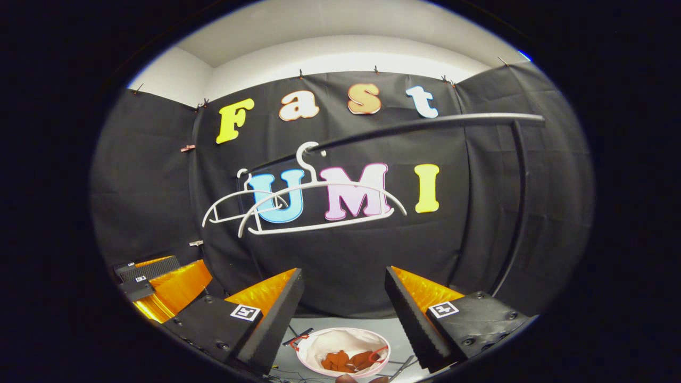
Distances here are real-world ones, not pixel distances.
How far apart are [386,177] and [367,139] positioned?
2.177 feet

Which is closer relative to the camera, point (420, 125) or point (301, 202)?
point (420, 125)

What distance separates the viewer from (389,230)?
0.90 metres

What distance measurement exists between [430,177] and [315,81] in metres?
0.98

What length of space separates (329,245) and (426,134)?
936mm

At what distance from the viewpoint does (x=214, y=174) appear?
83.1 cm

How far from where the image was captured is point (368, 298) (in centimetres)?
94.5

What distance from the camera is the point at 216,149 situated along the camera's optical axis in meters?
0.83

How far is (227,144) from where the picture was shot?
0.84m

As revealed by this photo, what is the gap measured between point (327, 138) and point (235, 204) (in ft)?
2.28

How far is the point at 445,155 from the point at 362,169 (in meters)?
0.54

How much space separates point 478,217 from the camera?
0.85 meters

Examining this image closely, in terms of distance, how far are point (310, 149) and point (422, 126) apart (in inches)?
8.37

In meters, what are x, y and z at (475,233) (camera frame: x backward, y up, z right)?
(-0.861, -0.284, 0.894)

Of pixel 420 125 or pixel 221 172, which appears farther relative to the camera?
pixel 221 172

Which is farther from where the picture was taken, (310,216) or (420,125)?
(310,216)

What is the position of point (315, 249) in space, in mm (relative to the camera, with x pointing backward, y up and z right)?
(-908, -342, -151)

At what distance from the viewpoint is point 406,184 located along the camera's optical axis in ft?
2.92

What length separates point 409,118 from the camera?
87.7cm

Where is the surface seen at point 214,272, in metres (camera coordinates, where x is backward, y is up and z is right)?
(-0.832, -0.608, -0.898)

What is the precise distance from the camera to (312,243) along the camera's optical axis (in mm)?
905
